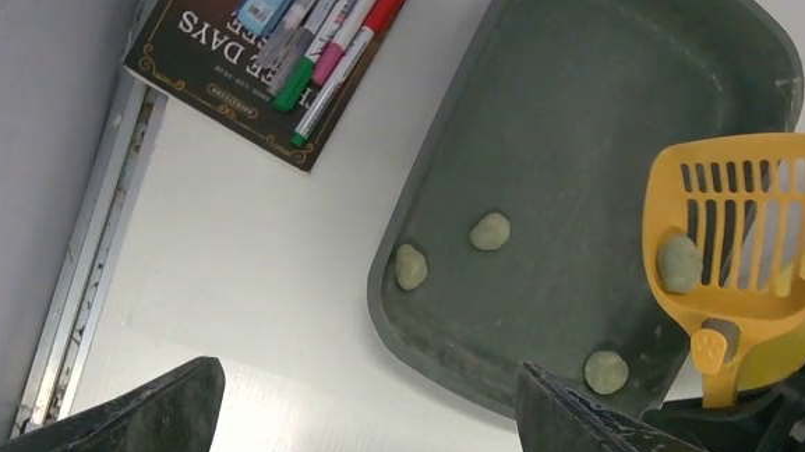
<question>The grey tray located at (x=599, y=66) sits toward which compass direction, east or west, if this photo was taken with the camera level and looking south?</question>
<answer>west</answer>
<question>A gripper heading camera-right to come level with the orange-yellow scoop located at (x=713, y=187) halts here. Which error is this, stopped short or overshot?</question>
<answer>stopped short</answer>
